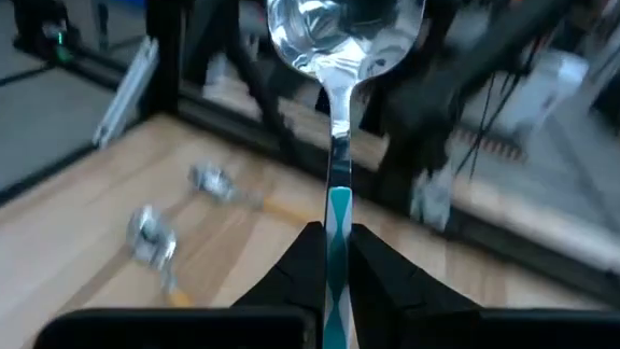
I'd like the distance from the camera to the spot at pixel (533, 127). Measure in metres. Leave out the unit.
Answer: 3.151
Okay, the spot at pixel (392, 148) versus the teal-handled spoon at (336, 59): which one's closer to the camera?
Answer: teal-handled spoon at (336, 59)
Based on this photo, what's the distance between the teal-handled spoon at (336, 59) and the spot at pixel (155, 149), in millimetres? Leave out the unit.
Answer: 398
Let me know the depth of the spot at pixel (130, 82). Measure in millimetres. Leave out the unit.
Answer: 459
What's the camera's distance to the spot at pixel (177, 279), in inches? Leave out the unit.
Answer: 12.9
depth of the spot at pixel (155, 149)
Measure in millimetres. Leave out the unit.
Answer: 466
